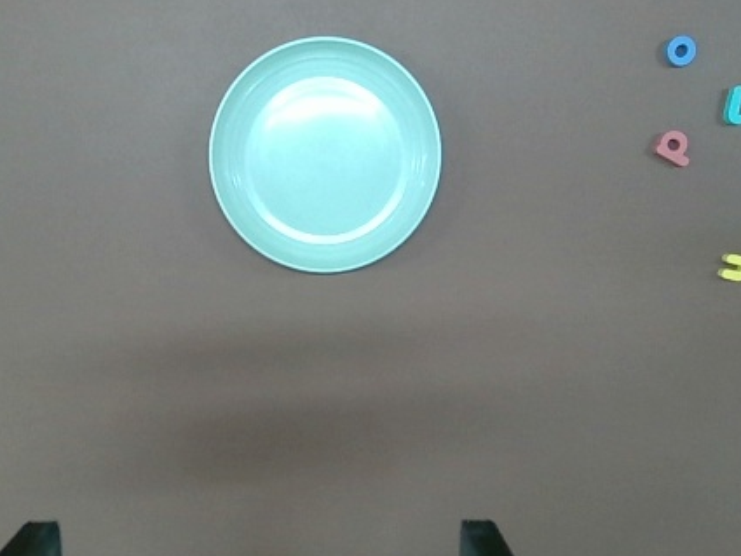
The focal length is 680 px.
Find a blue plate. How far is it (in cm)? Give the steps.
Location: (325, 133)
Edge pixels: (325, 37), (325, 272)
Size in pixels = 272 - 37 = 235 px
Actual size ≈ 19.8 cm
Depth = focal length × actual size / size in pixels = 680 × 19.8 / 235 = 57.3 cm
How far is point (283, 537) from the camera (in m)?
0.66
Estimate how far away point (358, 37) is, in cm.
58.3
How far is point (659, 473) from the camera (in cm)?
65.5
